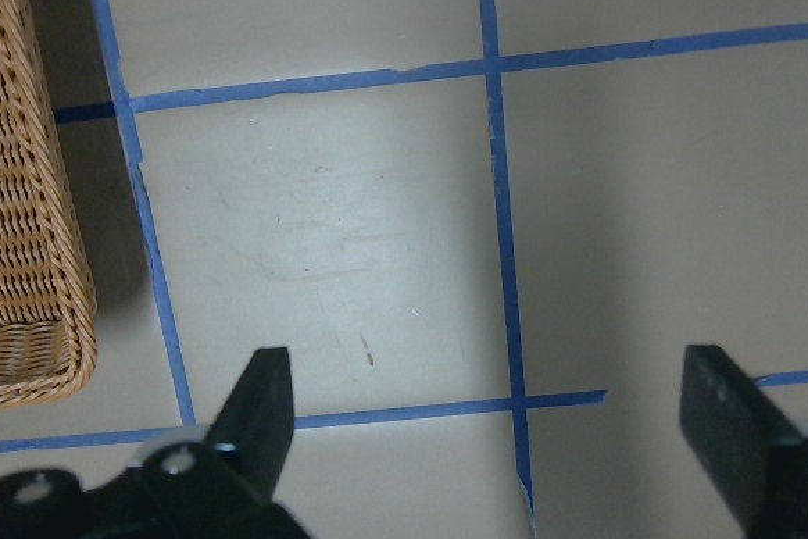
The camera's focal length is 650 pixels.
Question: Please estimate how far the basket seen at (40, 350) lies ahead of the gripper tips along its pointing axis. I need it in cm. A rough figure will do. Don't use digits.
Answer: Twenty-three centimetres.

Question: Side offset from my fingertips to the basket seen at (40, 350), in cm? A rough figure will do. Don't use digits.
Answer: Left twenty-seven centimetres.

